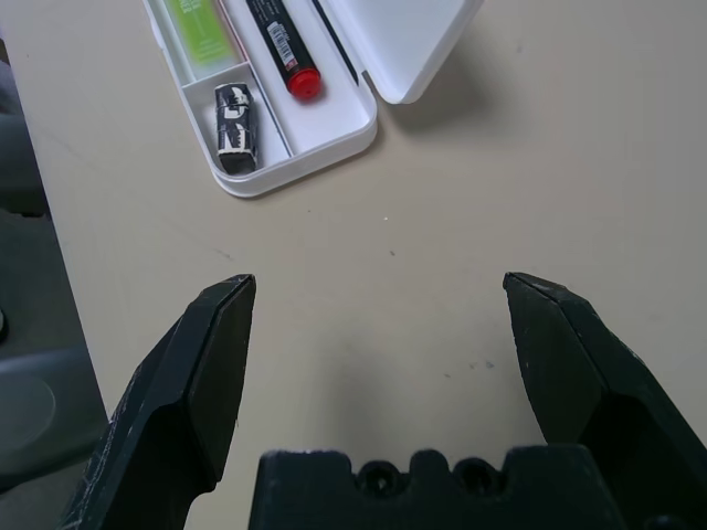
[request] What's the distance from my viewpoint to the spot at x=545, y=92? In metres, please. Reply in plain English.
[reply] The spot at x=545, y=92 sits about 0.230 m away.
[request] Please report the distance between the lens and the tiny black-and-silver clip @ x=234, y=128. In metres, please. Reply in plain English.
[reply] Roughly 0.210 m from the viewpoint.
[request] From where this photo was taken, how far away is the spot at x=67, y=183? In metres, please. Reply in plain English.
[reply] Maybe 0.213 m.
[request] Report the depth value at the spot at x=123, y=285. In metres, please. Reply in plain English.
[reply] Maybe 0.201 m.
[request] I'd like the distance from the camera to the spot at x=666, y=233. In metres, please. Reply in plain English.
[reply] Approximately 0.209 m.
[request] I want to know how far the spot at x=120, y=45 is from the camera. In metres, please. Reply in plain English.
[reply] Around 0.236 m.
